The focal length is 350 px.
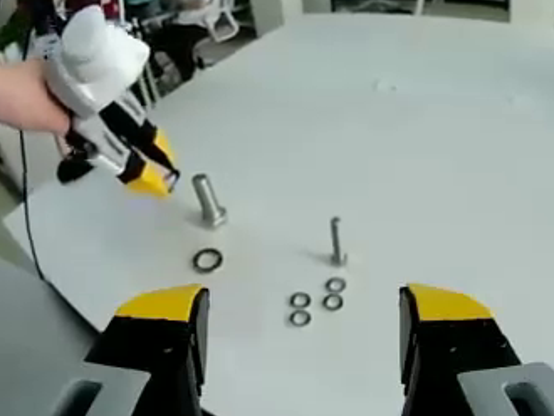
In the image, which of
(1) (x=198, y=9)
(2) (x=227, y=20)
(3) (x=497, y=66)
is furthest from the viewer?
(2) (x=227, y=20)

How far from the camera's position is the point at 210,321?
31.7cm

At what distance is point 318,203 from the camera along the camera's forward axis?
1.356ft

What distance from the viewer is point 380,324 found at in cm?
28.5

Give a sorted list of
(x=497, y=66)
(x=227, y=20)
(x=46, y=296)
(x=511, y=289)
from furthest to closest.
1. (x=227, y=20)
2. (x=497, y=66)
3. (x=46, y=296)
4. (x=511, y=289)

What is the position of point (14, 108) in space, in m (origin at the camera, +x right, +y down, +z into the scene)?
(-0.219, -0.068, 0.227)

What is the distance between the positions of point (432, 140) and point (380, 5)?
13.723 ft

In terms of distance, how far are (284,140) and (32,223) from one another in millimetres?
425

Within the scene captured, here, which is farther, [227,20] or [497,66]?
[227,20]

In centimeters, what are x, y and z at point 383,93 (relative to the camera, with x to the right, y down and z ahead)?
(19.1, -20.1, 59.0)

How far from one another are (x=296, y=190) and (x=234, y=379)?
24.3 centimetres

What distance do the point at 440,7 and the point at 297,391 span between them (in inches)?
197.12

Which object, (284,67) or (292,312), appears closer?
(292,312)

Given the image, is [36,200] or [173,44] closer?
[36,200]

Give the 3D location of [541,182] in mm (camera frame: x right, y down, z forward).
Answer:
(325, -14, 353)

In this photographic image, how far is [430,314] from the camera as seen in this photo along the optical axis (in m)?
0.088

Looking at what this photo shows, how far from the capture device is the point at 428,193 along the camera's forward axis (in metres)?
0.387

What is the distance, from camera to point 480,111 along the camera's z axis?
49.3 centimetres

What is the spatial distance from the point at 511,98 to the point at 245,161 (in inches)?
18.52

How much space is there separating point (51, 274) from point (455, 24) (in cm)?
114.3

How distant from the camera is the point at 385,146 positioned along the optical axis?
471mm

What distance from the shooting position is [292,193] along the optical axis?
43.4 centimetres

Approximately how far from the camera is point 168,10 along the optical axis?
7.810 ft
